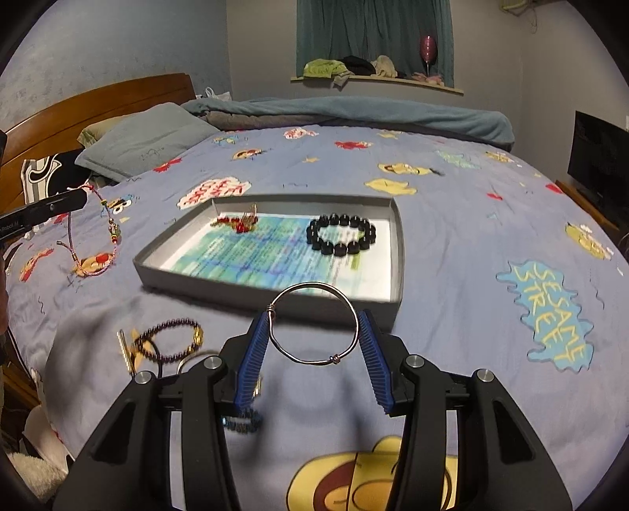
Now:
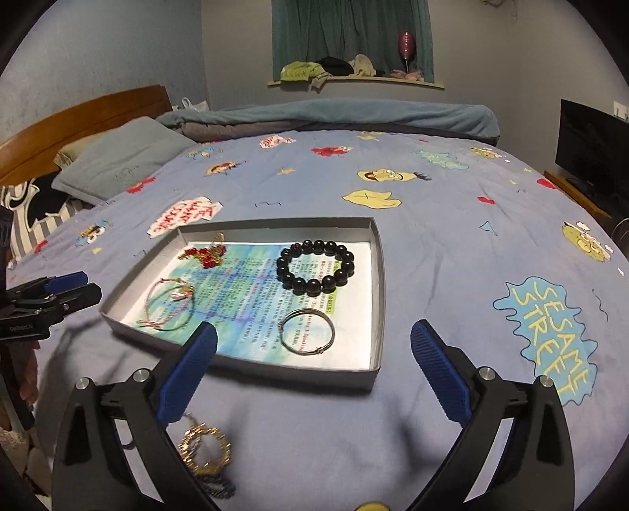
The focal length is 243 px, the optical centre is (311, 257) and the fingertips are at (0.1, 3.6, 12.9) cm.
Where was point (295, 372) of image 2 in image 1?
[328, 303]
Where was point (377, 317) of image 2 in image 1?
[398, 269]
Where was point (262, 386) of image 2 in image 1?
[292, 324]
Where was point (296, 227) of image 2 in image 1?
[324, 202]
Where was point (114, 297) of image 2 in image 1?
[147, 253]
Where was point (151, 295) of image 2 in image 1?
[184, 253]
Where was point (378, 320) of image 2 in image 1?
[398, 270]
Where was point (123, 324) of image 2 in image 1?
[157, 274]
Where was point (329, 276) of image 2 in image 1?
[354, 241]
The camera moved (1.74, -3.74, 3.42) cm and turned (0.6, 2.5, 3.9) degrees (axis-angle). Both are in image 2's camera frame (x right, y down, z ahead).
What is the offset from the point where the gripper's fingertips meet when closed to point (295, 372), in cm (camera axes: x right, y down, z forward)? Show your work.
Match in image 1: (328, 303)
Lens distortion: too large to triangulate
Depth by eye: about 14.2 cm
Right of the camera: about -1.0 cm
Down from the camera: about 7.3 cm
From the fingertips = (right, down, depth) - fingertips = (-1.0, 7.3, 14.2) - (0.1, 3.6, 12.9) = (-1.1, 3.7, 1.3) cm
Between the fingers? no
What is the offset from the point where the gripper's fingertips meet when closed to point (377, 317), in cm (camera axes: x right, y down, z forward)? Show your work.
Match in image 1: (398, 269)
Lens distortion: small
With the camera's turn undone = (398, 269) rotated by (-0.6, -2.5, -3.9) degrees = (387, 266)
Parallax in y = 266 - 317 = -51 px
Pixels from centre = 266 - 257 = 9 px
Depth = (focal length * move down - pixels from centre * move ahead) / parallax = (243 * (-3.74) - 9 * 3.42) / (-51) = (-908.82 - 30.78) / (-51) = -939.6 / (-51) = 18.4 cm
Right of the camera: about 5.3 cm
Down from the camera: about 4.8 cm
From the fingertips = (right, down, depth) - fingertips = (5.3, 4.8, 18.4) - (0.1, 3.6, 12.9) = (5.2, 1.2, 5.5) cm
Between the fingers? no
